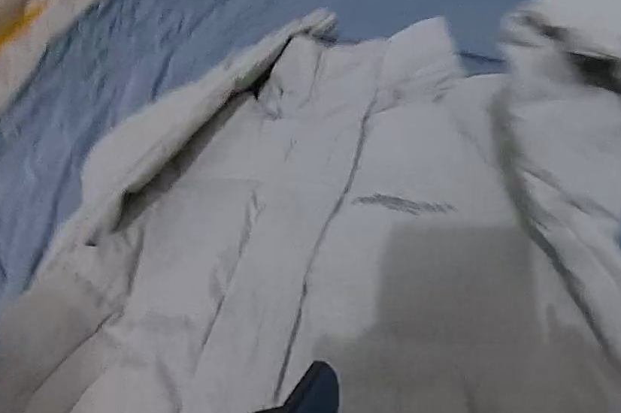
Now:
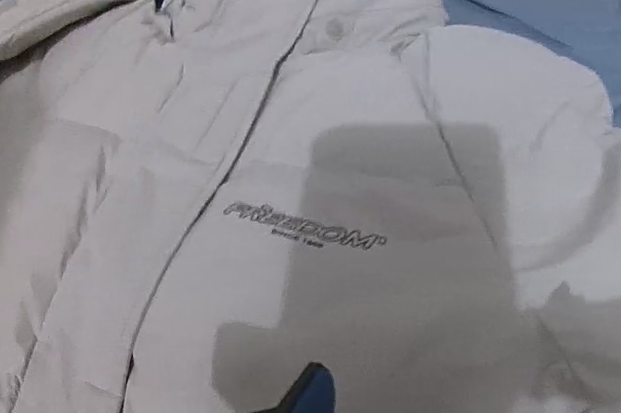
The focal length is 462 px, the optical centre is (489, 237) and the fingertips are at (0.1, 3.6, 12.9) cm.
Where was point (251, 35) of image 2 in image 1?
[340, 105]
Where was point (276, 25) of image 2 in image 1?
[355, 96]
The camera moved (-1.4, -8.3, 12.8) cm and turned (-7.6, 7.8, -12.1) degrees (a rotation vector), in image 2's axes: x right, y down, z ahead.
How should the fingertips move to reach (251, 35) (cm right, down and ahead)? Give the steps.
In image 1: (340, 105)
Lens distortion: too large to triangulate
Estimated depth ≈ 21.8 cm
Right of the camera ≈ -13.5 cm
Down from the camera ≈ -11.5 cm
From the fingertips = (right, down, depth) − fingertips = (-13.5, -11.5, 21.8) − (0.1, 3.6, 12.9) = (-13.6, -15.1, 8.9) cm
Would closing now pinch that exact spot? no
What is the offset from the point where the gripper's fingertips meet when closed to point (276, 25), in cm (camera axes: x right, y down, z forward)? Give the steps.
In image 1: (355, 96)
Lens distortion: too large to triangulate
Estimated depth ≈ 22.4 cm
Right of the camera ≈ -12.2 cm
Down from the camera ≈ -12.2 cm
From the fingertips = (right, down, depth) − fingertips = (-12.2, -12.2, 22.4) − (0.1, 3.6, 12.9) = (-12.3, -15.8, 9.5) cm
Would closing now pinch that exact spot? no
